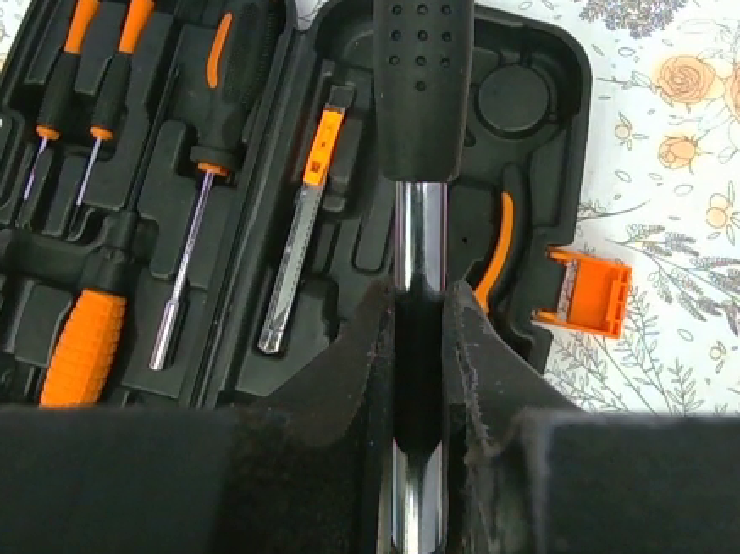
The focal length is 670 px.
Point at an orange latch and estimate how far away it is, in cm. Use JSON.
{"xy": [593, 299], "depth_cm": 32.7}
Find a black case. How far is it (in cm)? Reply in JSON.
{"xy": [5, 282], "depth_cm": 33.2}
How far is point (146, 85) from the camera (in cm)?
34.1
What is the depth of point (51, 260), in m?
0.34
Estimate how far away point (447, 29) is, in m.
0.12
